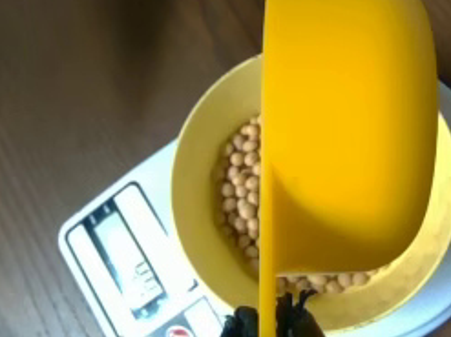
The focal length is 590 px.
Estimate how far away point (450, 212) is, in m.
0.225
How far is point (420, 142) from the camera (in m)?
0.094
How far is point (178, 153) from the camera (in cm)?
25.4
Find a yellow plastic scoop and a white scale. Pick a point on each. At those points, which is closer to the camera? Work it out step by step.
Yellow plastic scoop: pixel (349, 53), depth ≈ 9.4 cm
White scale: pixel (157, 310), depth ≈ 30.9 cm
Depths: 9.4 < 30.9
Answer: yellow plastic scoop
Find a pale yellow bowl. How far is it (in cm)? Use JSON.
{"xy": [353, 308], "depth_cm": 24.0}
